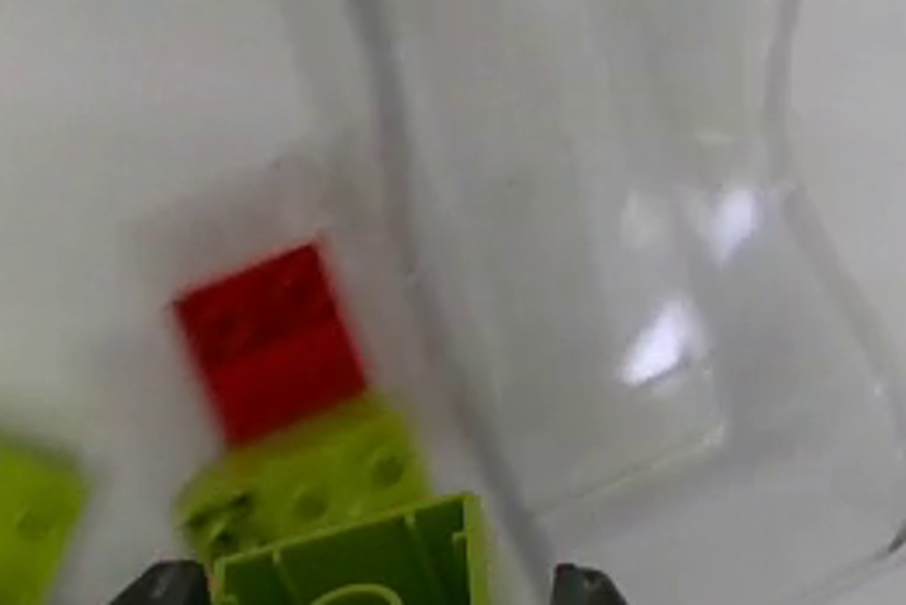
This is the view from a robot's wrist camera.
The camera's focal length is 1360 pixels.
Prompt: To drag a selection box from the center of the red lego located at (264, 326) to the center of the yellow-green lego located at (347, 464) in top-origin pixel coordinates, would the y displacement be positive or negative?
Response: Positive

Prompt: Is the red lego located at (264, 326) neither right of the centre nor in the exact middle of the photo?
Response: Yes

